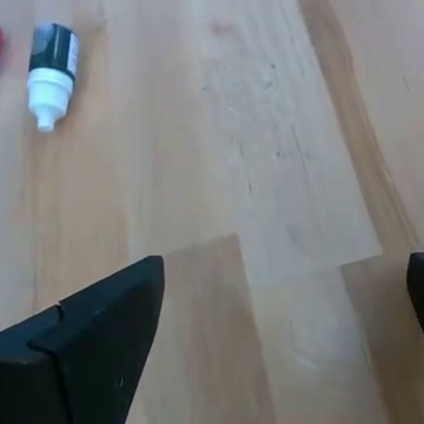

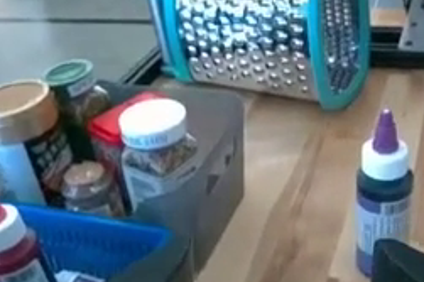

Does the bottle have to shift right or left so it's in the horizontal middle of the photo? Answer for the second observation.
left
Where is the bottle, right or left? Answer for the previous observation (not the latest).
left
